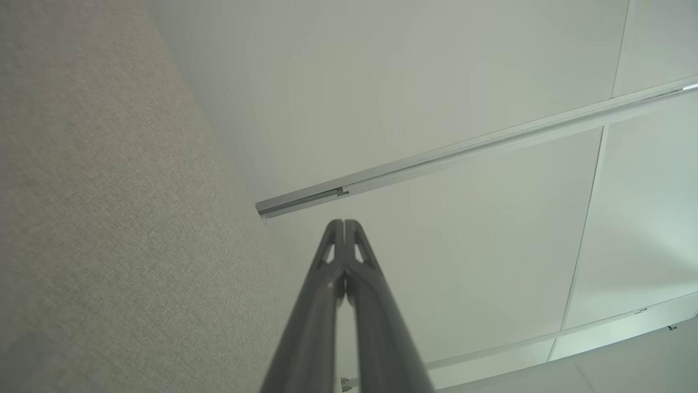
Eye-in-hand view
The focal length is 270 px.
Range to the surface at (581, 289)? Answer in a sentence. The surface at (581, 289) sits 107.3 centimetres from the camera.
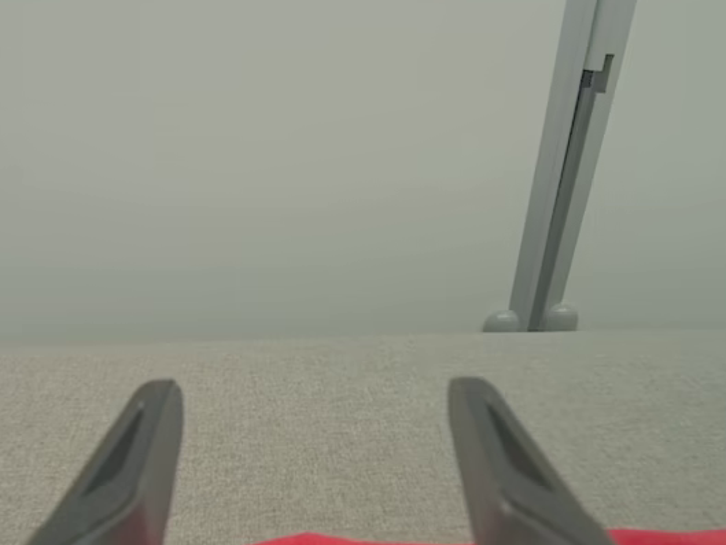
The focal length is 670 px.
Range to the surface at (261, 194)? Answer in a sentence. The surface at (261, 194) sits 64.7 centimetres from the camera.
